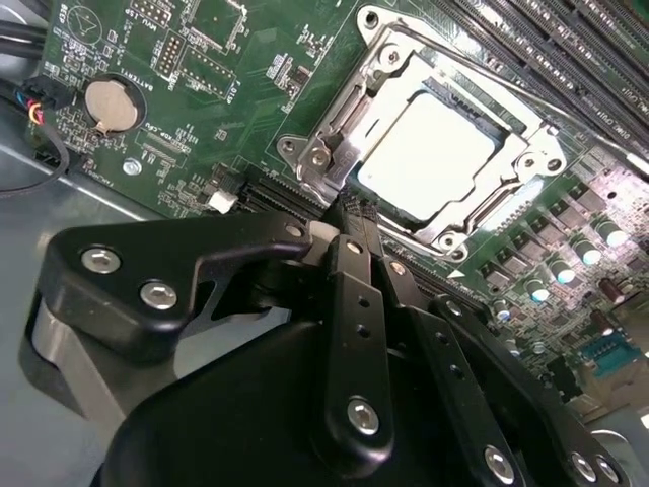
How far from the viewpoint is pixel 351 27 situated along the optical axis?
0.459 ft

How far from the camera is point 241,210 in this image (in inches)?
7.08

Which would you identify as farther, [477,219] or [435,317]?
[477,219]

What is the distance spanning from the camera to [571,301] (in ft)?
0.67

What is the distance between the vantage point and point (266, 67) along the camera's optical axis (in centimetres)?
14.9

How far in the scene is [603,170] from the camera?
0.16 metres

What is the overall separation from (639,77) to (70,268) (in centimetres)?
18.4

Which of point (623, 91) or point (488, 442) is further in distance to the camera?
point (623, 91)

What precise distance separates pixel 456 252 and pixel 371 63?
0.314 feet

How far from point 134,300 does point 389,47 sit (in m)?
0.12

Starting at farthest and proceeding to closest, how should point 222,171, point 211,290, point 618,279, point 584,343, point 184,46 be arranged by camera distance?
point 584,343 > point 618,279 > point 222,171 > point 184,46 > point 211,290

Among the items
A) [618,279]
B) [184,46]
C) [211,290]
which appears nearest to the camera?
[211,290]

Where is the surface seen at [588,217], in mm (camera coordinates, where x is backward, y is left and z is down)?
(-177, -118, -11)

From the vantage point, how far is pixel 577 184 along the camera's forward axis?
16.8cm

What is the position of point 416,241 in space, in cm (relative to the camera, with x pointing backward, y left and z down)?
(-18.5, -4.3, 0.0)

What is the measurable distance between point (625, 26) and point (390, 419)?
151mm

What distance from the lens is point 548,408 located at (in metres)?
0.09

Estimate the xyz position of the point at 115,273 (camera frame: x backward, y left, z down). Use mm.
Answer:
(-69, 36, 6)

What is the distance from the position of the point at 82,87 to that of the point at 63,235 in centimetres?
11.5

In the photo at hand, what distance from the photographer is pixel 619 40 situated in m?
0.14

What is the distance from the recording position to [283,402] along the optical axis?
0.219ft

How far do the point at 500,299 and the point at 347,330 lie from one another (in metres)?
0.15

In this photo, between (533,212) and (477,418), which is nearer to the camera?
(477,418)
